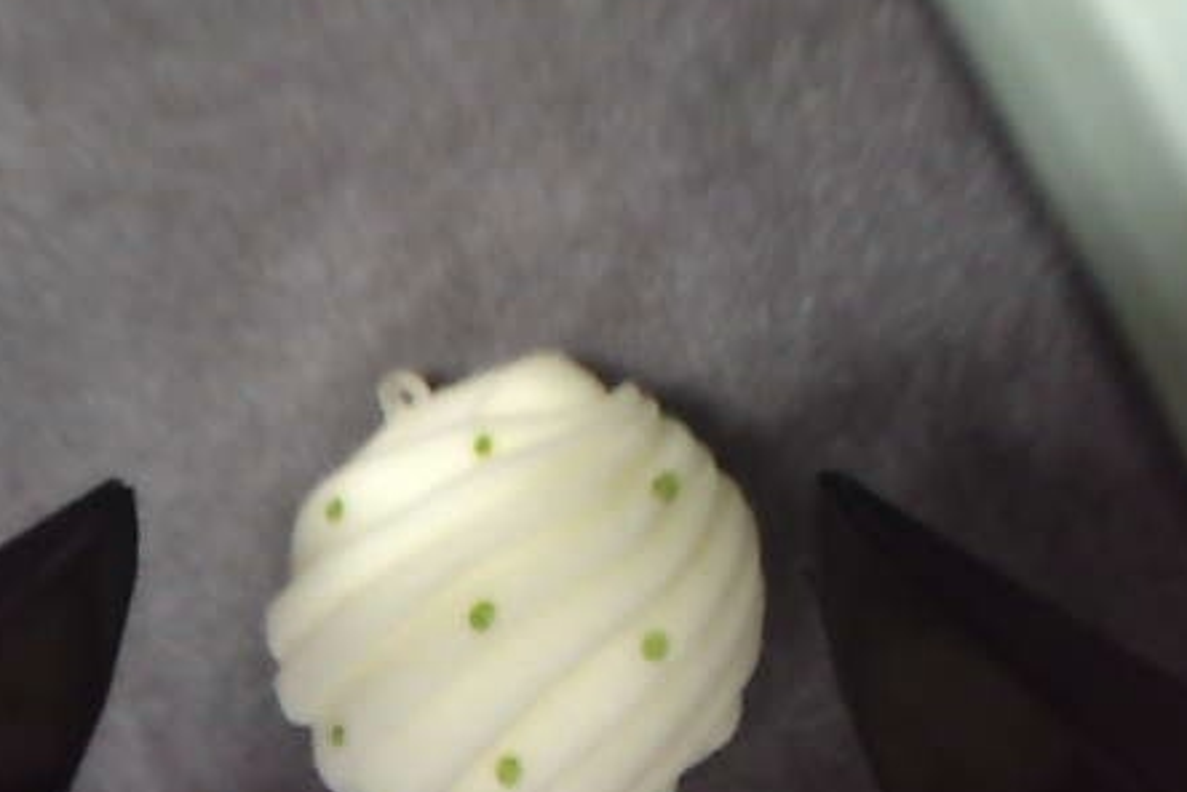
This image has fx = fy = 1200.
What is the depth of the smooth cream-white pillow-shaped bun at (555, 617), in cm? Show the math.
Physical size ≈ 5.4 cm
Edge pixels: (295, 531), (746, 681)
Apparent size = √((746 - 295)² + (681 - 531)²) = 475 px
Distance from the camera = focal length × physical size / apparent size = 1200 × 5.4 / 475 = 13.6 cm
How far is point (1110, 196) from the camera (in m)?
0.123
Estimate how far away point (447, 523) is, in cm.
13.3
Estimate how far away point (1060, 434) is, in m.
0.158
